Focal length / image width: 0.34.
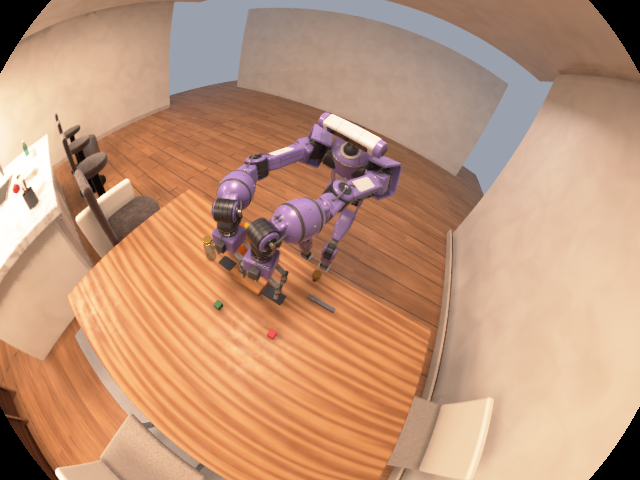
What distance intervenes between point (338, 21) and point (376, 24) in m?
0.94

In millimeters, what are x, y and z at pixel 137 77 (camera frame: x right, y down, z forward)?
(-3912, -3483, 2507)

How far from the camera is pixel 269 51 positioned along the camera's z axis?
14.614 ft

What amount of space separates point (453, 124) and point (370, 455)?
5.64m

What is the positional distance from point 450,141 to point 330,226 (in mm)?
4154

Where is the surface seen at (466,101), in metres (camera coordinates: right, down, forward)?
(3.266, -3.088, 3.368)

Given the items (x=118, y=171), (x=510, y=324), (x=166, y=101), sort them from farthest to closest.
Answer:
(x=166, y=101) > (x=118, y=171) > (x=510, y=324)

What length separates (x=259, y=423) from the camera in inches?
21.13

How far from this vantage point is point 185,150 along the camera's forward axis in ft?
8.71

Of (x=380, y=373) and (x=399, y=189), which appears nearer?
(x=380, y=373)

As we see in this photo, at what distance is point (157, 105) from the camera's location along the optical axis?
11.367 feet

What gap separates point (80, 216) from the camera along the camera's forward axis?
0.68m

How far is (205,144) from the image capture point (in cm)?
285.3

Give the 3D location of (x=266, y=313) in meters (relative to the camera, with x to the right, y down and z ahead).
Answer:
(-0.214, 0.294, 0.819)

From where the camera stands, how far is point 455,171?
178.62 inches

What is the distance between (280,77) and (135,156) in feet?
15.01

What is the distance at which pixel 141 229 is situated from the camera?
0.88m

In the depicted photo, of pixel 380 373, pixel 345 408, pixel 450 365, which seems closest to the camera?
pixel 345 408

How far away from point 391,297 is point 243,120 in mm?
4054

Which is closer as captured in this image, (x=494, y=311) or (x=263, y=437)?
(x=263, y=437)

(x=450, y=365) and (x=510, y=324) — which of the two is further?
(x=450, y=365)

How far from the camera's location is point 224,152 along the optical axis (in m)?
2.79

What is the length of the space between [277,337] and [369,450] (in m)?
0.59
